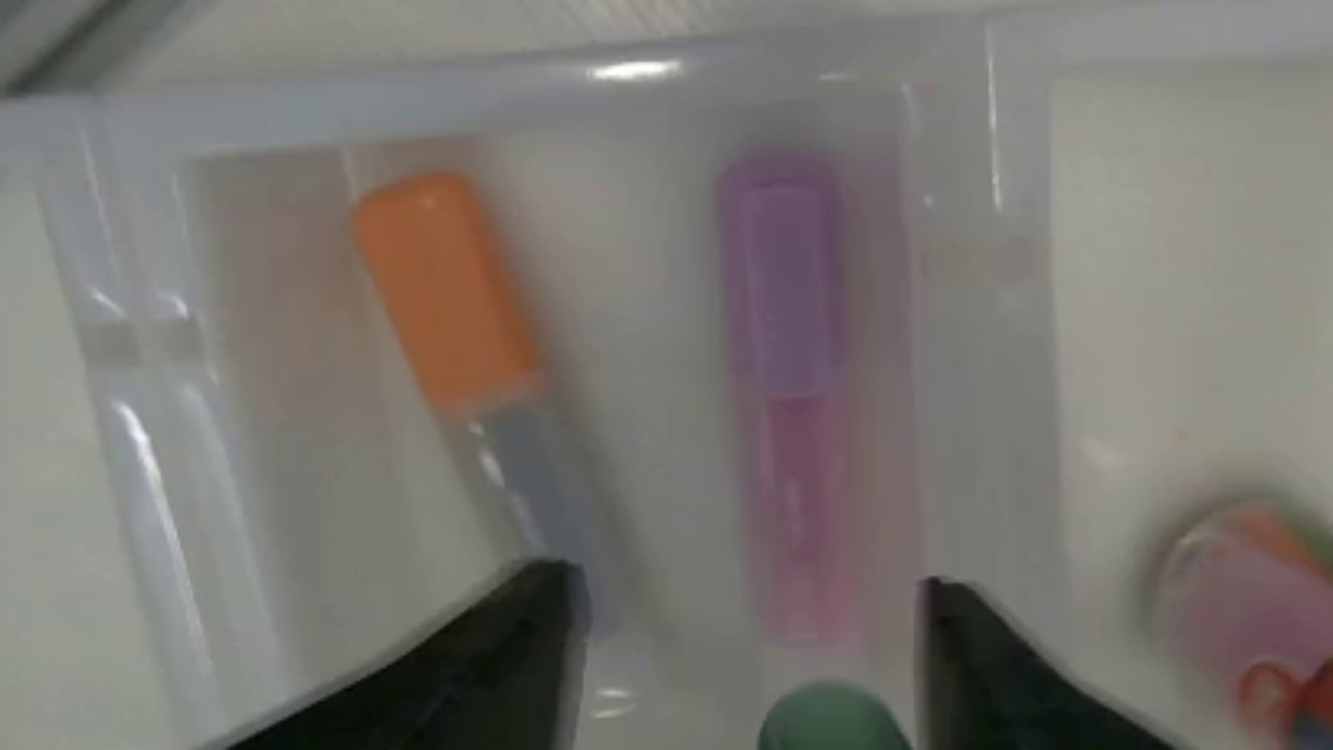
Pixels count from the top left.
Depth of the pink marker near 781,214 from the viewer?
Approximately 241mm.

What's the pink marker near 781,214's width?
20mm, roughly.

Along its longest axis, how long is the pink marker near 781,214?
Maybe 102mm.

